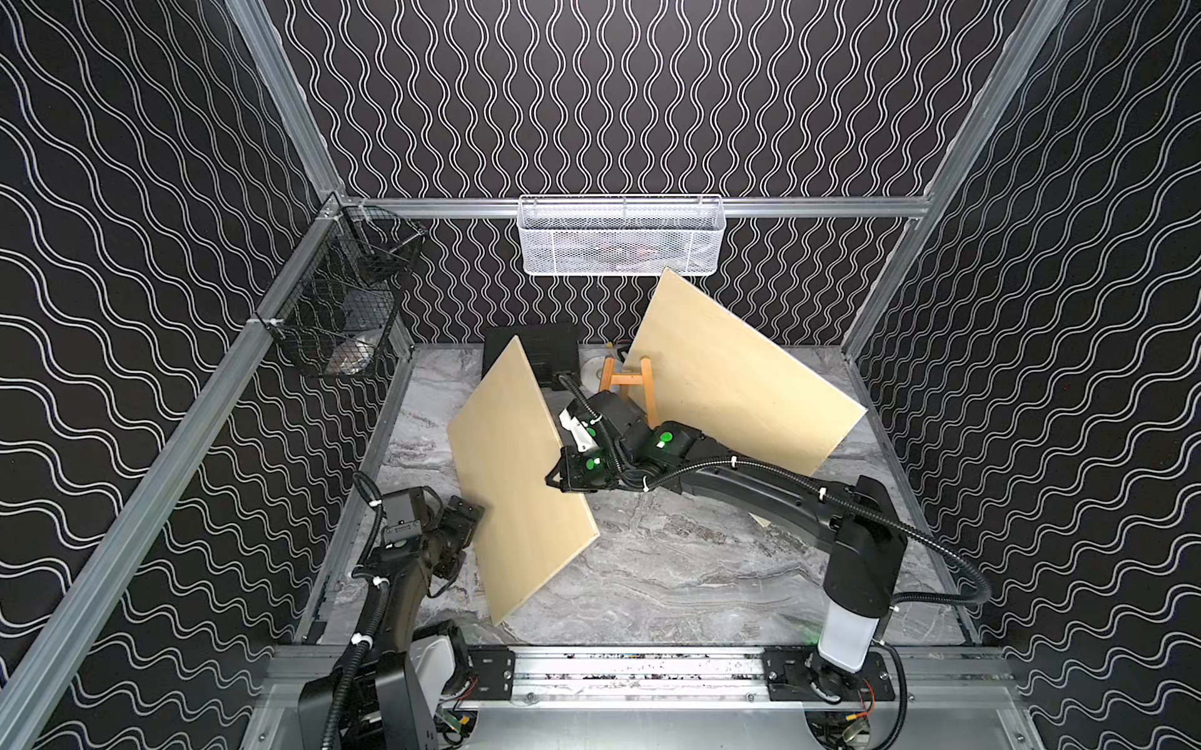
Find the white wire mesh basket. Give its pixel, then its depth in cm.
(595, 234), 61.2 cm
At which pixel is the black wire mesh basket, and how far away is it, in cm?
(342, 309), 92.8 cm
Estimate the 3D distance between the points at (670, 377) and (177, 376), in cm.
76.4
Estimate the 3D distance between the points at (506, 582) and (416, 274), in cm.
73.3
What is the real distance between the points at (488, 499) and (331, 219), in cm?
61.6
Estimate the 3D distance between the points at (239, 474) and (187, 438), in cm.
13.6
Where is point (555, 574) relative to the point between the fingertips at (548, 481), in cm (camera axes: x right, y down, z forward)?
1.7, 13.7, -4.6
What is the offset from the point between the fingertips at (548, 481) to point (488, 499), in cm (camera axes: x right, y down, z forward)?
-12.8, 5.6, 12.1
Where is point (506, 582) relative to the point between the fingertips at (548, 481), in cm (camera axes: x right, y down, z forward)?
-8.0, 18.6, 4.8
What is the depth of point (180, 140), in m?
0.598
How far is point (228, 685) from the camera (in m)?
0.679
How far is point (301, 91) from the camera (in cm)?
80.1
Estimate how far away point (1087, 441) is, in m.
0.633
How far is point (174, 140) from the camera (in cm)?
58.5
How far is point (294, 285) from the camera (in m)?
0.774
